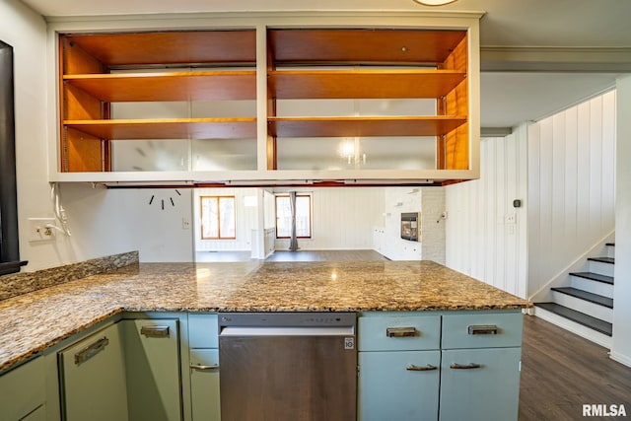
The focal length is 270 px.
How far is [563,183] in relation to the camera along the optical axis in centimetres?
328

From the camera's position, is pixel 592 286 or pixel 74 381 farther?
pixel 592 286

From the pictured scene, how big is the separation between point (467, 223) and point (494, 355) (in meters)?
3.58

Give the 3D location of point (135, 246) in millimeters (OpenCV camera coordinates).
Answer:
(-1538, 312, 2305)

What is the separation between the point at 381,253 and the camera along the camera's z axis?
8.19 m

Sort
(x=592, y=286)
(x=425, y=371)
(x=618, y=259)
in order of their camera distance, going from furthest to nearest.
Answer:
1. (x=592, y=286)
2. (x=618, y=259)
3. (x=425, y=371)

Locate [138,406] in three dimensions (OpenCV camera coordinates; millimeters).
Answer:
(-831, 921, 1266)

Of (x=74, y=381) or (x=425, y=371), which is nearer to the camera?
(x=74, y=381)

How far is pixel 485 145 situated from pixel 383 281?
3510 mm

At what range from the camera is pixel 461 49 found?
5.36 ft

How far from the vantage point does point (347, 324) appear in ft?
3.98

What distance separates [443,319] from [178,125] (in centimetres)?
178

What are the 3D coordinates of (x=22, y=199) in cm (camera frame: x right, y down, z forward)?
(-155, -6, 143)

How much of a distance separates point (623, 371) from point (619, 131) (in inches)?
76.5

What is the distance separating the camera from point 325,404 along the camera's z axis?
1.22 meters

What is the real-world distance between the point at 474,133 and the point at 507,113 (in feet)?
6.64

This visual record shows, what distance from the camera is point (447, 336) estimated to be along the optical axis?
1.24m

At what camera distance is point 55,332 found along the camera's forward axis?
96 cm

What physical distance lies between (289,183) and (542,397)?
230cm

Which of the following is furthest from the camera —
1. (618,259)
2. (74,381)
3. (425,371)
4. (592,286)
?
(592,286)

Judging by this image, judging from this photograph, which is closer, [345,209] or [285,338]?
[285,338]

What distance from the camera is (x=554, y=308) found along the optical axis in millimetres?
3152

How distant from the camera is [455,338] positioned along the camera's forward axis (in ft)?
4.07
